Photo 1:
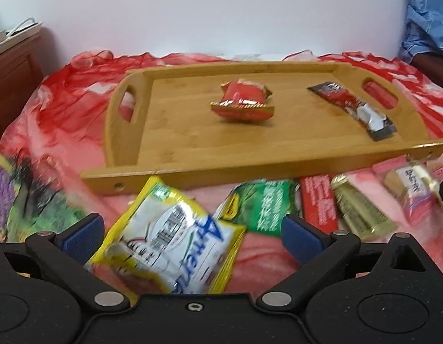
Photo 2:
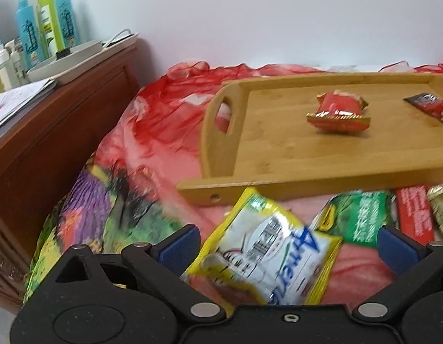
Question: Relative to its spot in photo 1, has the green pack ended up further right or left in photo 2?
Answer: right

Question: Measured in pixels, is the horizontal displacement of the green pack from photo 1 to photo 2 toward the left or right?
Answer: right

